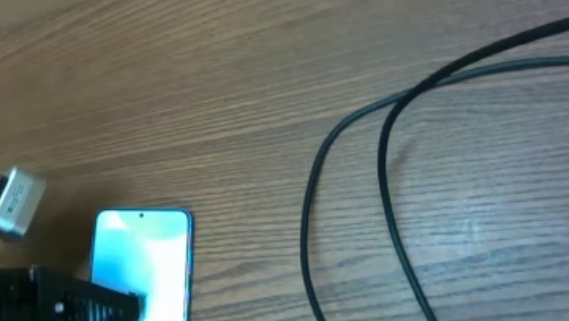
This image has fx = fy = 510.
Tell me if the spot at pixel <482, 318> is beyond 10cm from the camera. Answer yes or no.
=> yes
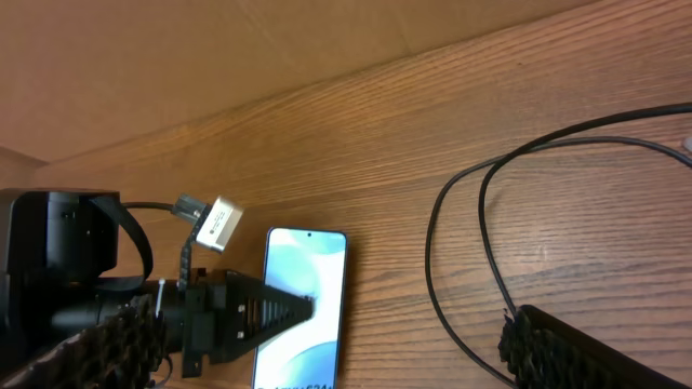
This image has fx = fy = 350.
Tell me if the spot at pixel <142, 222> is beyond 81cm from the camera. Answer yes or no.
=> no
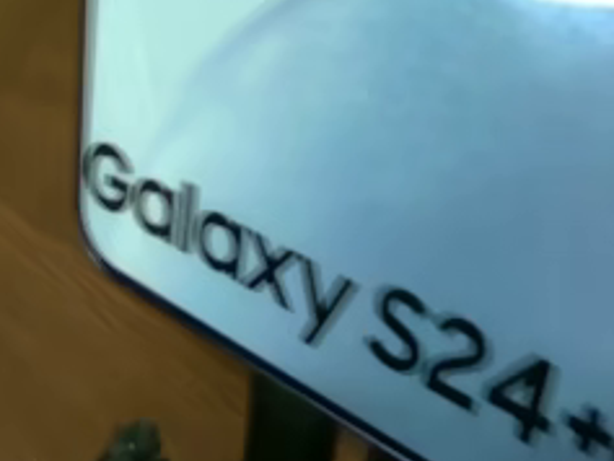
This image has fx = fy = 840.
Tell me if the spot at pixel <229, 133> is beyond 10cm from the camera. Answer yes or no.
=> no
